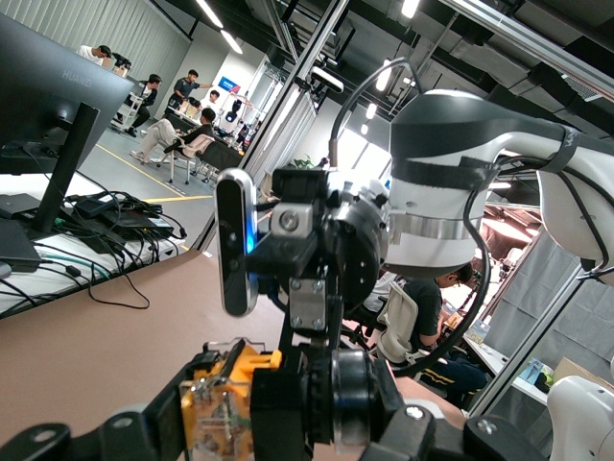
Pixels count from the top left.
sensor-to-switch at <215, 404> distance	121mm.
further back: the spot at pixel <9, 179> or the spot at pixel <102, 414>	The spot at pixel <9, 179>.
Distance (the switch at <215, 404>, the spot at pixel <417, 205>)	259mm.
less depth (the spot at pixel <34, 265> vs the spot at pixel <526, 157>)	The spot at pixel <526, 157>.
